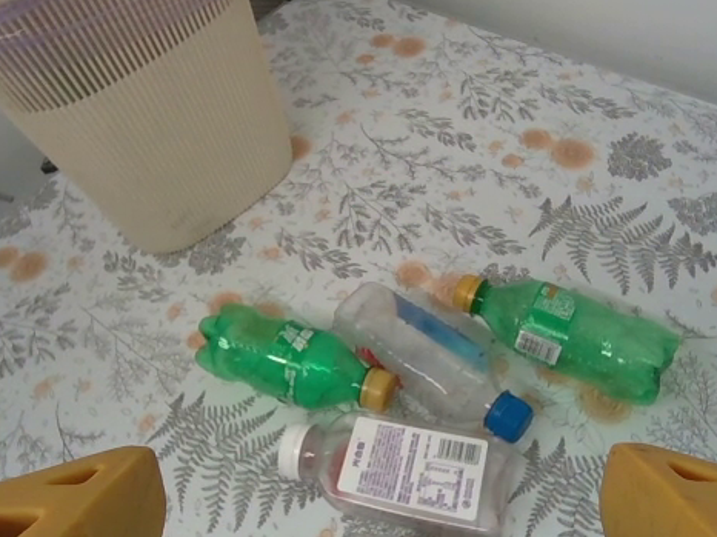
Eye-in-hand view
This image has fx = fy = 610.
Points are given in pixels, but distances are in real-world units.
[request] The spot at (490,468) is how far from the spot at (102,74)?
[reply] Approximately 0.384 metres.
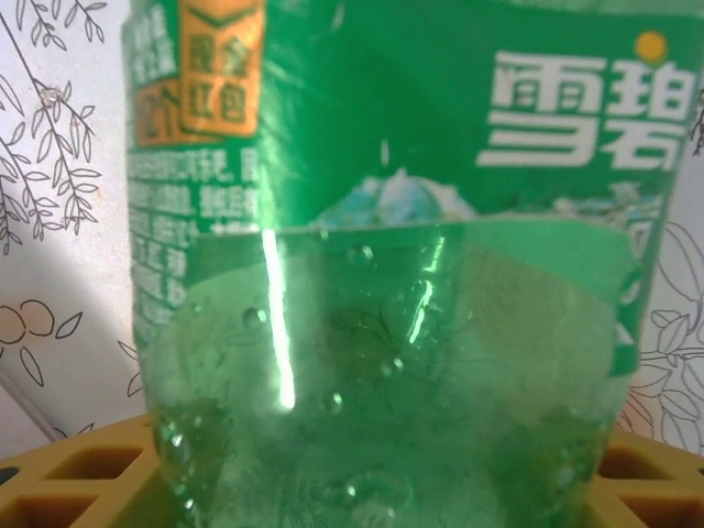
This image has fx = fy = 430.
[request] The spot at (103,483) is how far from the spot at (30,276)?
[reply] Approximately 0.059 metres.
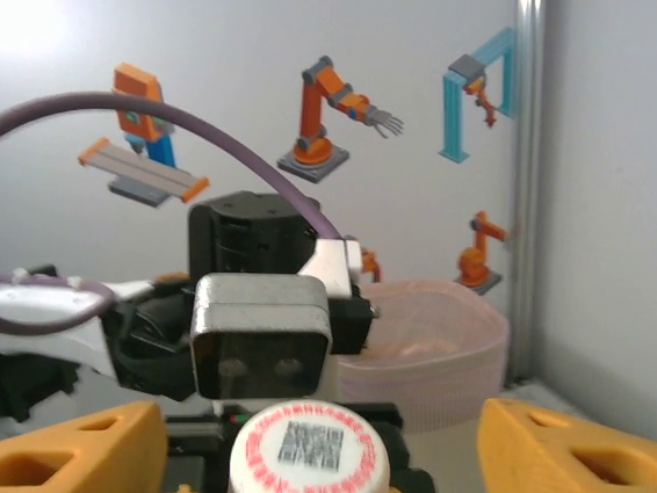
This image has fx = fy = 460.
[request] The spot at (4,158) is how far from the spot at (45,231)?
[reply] Approximately 0.115 metres.
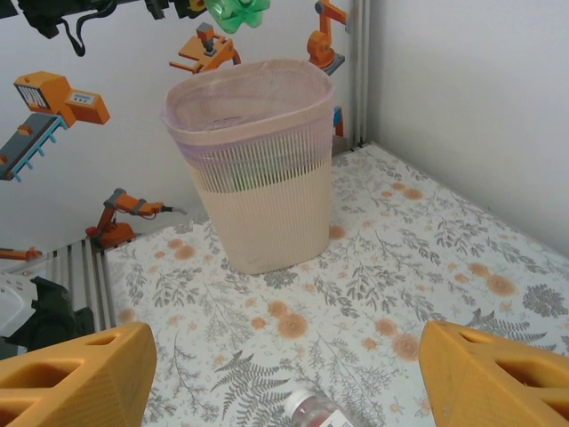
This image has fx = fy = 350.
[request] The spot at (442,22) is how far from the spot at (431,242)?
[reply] Approximately 0.428 metres.
